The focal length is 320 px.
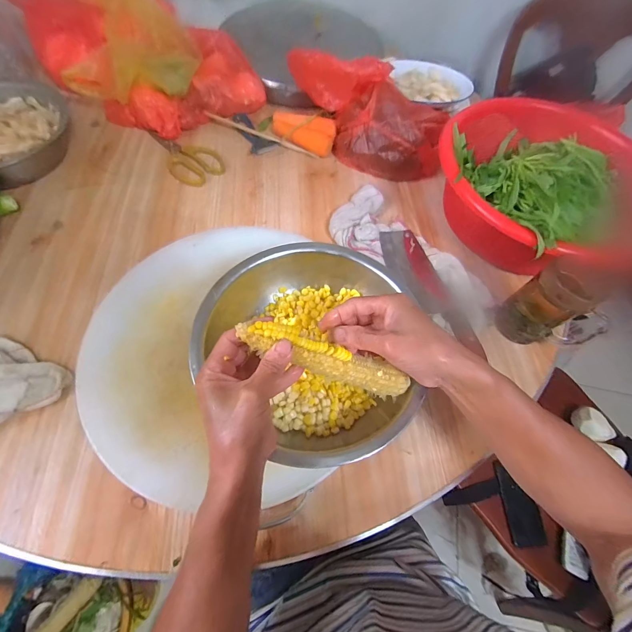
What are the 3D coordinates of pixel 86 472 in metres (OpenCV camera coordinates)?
(-0.287, 0.195, 0.400)

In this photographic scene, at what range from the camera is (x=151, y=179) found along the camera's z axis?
2.095 feet

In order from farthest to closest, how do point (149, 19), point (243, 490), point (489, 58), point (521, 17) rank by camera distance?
1. point (489, 58)
2. point (521, 17)
3. point (149, 19)
4. point (243, 490)

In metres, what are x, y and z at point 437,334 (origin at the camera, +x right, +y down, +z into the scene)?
(0.114, 0.018, 0.303)

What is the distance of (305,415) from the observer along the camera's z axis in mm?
398

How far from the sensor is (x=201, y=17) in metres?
0.867

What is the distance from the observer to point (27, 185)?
60.9cm

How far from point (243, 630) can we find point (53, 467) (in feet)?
0.981

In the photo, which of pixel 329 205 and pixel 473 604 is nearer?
pixel 473 604

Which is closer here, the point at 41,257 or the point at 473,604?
the point at 473,604

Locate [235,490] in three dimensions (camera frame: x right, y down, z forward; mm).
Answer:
(-67, 145, 267)

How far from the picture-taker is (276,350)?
0.302m

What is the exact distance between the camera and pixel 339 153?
69.1 centimetres

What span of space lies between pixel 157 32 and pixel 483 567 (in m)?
1.639

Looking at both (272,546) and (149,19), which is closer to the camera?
(272,546)

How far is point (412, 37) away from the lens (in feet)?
3.290

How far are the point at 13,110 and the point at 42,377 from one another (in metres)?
0.588

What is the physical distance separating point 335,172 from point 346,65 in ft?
0.587

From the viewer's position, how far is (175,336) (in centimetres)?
46.0

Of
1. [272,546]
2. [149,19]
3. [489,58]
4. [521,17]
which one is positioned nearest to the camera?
[272,546]

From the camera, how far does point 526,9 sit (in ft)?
2.806

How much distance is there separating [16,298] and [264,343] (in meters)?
0.468

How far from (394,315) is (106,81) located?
30.33 inches
